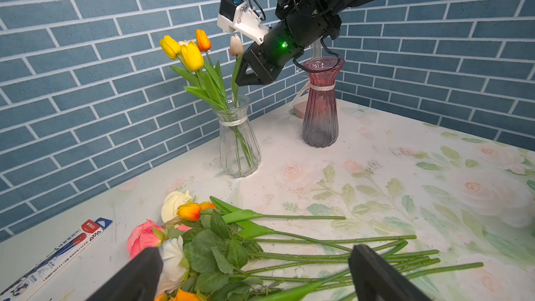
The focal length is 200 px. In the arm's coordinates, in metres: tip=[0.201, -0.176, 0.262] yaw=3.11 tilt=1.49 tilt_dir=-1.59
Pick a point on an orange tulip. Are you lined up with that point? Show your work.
Orange tulip: pixel (188, 211)
Going straight down, the gripper lands: below the picture
Gap right in the picture ≈ -0.149 m
Gap up in the picture ≈ 0.197 m
Picture right, in the arm's axes = (cos(yaw), sin(yaw)) = (cos(3.11), sin(3.11)) = (-1.000, 0.032)
Picture up, in the arm's axes = (-sin(yaw), cos(yaw)) = (-0.032, -1.000)
Move = gap right × picture right + gap up × picture up = -0.149 × (-1.000, 0.032) + 0.197 × (-0.032, -1.000) = (0.143, -0.202) m
Goal = tip + move = (0.201, -0.176) + (0.143, -0.202) = (0.344, -0.378) m
Length of the move = √(0.143² + (-0.202)²) = 0.247 m
Lined up (within 0.02 m)? 0.247 ≥ 0.02, so no
